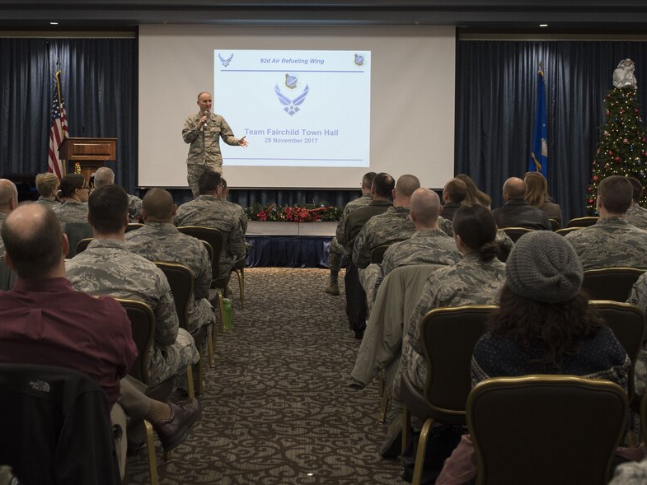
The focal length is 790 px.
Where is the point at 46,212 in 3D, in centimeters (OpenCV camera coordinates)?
(-77, -8, 219)

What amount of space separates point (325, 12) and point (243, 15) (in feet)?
3.70

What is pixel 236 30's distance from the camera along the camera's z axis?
36.5 feet

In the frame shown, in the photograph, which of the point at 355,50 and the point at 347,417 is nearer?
the point at 347,417

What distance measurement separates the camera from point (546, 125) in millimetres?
12123

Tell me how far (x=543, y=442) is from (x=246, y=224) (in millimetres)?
5182

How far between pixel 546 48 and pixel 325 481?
10.2m

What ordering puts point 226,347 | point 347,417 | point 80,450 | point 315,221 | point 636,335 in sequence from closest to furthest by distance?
point 80,450 → point 636,335 → point 347,417 → point 226,347 → point 315,221

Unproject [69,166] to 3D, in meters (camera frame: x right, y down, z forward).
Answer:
(-3.56, -1.06, 11.06)

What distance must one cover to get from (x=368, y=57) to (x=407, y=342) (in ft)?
28.1

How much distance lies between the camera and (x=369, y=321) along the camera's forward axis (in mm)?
3684

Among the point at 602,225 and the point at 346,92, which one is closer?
the point at 602,225

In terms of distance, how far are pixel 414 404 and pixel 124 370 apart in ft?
4.01

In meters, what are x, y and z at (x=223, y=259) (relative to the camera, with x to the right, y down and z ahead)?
(-0.76, 0.13, 6.04)

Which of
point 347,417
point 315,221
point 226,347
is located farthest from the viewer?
point 315,221

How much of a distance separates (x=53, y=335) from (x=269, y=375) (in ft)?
10.1

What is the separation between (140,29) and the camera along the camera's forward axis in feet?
37.0

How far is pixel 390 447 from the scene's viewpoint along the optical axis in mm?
3575

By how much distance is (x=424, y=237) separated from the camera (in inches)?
160

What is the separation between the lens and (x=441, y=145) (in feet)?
37.4

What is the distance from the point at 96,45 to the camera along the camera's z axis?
39.1 ft

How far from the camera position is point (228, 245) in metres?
6.28

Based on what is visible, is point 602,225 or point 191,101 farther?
point 191,101
